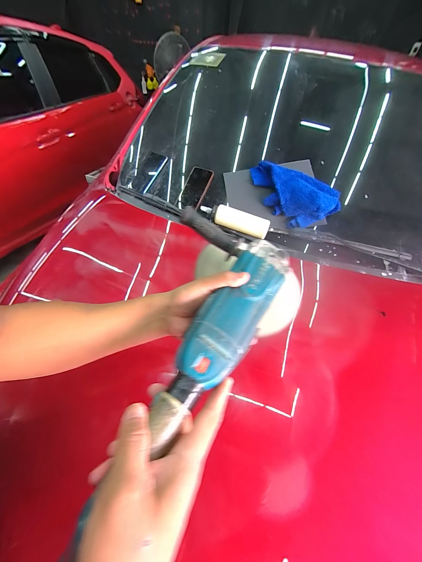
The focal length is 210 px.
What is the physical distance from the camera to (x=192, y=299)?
0.29m

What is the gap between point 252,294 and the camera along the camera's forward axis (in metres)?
0.29

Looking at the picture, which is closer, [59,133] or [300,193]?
[300,193]

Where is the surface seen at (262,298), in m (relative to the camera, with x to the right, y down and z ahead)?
(0.073, 0.025, 0.295)

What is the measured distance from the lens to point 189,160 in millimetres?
791

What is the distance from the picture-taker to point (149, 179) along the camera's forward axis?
72.8 centimetres

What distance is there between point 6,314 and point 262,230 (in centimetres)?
54.9

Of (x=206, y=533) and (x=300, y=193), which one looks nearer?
(x=206, y=533)

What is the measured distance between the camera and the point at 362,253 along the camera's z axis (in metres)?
0.60

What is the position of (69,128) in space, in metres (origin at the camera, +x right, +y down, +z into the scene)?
(-1.420, -1.533, 2.098)

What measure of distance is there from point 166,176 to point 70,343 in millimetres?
633

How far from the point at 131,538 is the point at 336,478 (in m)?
0.33

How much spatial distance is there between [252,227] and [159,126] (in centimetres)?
60.4

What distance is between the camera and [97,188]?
72.2cm

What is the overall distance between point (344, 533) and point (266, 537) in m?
0.11

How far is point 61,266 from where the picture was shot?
1.681ft

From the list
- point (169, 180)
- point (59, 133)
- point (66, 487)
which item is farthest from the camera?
point (59, 133)

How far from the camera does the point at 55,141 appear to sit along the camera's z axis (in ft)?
6.68

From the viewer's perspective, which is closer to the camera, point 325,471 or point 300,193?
point 325,471

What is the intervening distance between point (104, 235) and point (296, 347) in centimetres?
55.6

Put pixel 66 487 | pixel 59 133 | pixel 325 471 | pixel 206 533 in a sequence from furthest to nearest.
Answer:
pixel 59 133 > pixel 66 487 > pixel 325 471 > pixel 206 533

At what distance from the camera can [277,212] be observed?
63.1 centimetres

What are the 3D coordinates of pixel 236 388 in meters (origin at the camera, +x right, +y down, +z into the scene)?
(0.045, 0.194, 0.374)
